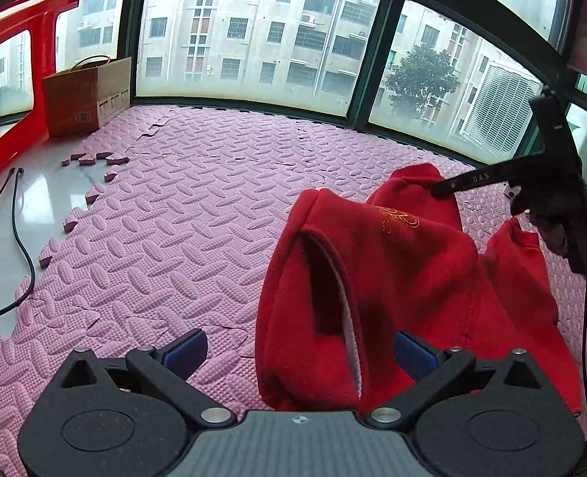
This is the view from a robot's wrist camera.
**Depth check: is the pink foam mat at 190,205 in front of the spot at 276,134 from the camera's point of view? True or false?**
true

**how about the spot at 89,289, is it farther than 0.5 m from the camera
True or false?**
false

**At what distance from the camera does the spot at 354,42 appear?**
about 58.3 cm

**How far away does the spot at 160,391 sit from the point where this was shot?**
about 6.4 cm

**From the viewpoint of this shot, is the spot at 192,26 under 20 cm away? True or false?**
false

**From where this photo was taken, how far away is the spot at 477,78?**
about 62.0 cm

